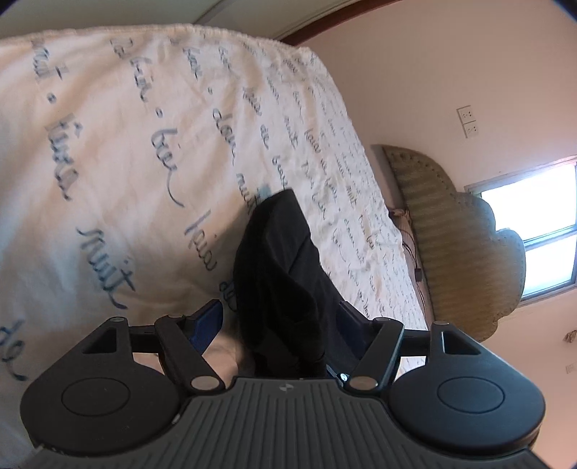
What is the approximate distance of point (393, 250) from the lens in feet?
2.228

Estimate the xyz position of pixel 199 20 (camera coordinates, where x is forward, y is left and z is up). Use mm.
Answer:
(565, 253, 658)

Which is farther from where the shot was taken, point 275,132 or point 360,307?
point 360,307

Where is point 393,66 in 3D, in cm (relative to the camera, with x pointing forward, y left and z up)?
(110.3, -56.8, 91.9)

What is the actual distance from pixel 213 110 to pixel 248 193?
0.077 metres

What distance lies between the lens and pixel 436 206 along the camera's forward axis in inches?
54.30

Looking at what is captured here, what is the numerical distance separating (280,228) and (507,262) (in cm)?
188.6

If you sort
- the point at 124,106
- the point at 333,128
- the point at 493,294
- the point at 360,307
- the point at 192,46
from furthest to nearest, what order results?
the point at 493,294 > the point at 333,128 > the point at 360,307 > the point at 192,46 > the point at 124,106

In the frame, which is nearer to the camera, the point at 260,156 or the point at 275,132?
the point at 260,156

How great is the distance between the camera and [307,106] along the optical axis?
384 mm

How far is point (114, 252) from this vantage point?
0.385 ft

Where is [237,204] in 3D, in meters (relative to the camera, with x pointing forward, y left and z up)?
(0.209, 0.037, 0.030)

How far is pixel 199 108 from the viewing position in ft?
0.597

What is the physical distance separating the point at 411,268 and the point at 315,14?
1337mm

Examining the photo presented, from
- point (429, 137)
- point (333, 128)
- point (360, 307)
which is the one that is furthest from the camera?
point (429, 137)

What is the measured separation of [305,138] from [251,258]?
249mm

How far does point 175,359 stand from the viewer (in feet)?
0.231

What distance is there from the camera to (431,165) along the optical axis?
4.201ft

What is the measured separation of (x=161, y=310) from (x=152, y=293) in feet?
0.036

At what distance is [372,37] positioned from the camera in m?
1.048

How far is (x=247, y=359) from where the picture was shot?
0.181 m

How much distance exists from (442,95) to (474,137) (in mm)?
295

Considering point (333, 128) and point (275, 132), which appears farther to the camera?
point (333, 128)
